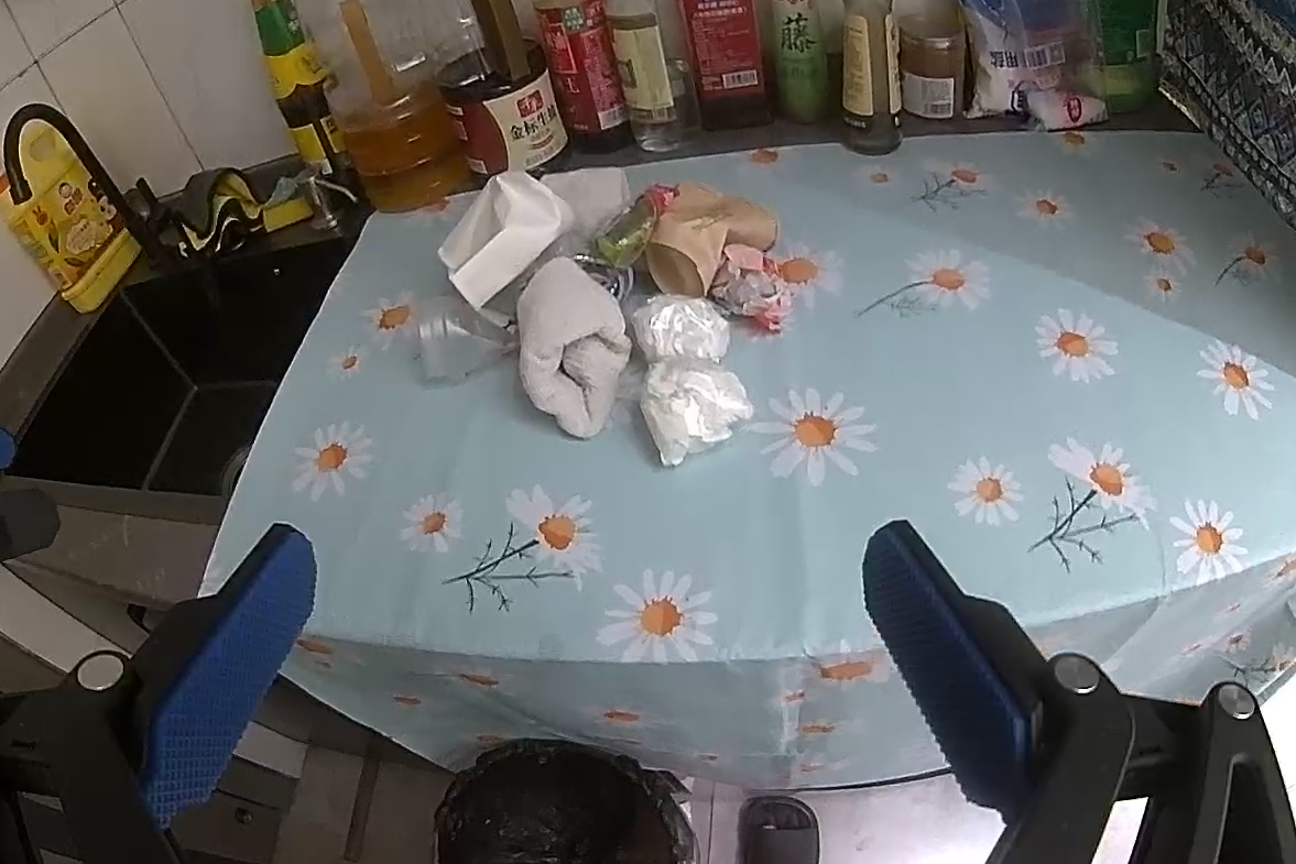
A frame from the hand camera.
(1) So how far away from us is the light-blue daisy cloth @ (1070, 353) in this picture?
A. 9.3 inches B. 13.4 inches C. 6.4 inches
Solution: B. 13.4 inches
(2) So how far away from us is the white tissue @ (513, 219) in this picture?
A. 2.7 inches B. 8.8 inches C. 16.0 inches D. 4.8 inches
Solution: C. 16.0 inches
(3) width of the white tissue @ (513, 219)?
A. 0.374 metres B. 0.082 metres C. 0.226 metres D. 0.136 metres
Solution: B. 0.082 metres
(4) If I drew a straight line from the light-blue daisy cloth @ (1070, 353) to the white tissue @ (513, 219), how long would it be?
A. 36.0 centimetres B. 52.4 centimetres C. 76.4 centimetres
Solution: A. 36.0 centimetres
